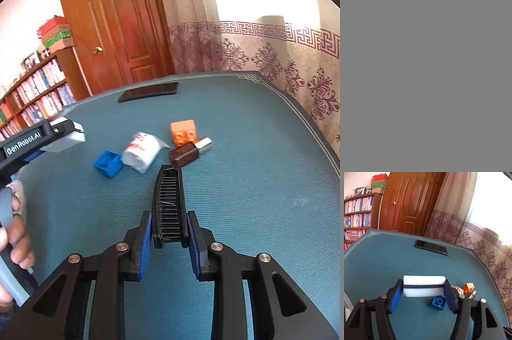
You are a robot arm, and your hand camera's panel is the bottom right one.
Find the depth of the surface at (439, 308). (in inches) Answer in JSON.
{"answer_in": 5.9}

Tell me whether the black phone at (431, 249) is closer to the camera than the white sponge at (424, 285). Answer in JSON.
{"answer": false}

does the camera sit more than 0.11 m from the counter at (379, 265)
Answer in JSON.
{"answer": true}

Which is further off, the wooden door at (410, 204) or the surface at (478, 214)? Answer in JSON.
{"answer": "wooden door at (410, 204)"}

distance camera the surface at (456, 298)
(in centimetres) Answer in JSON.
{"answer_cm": 7.0}

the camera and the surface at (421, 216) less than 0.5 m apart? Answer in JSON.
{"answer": false}

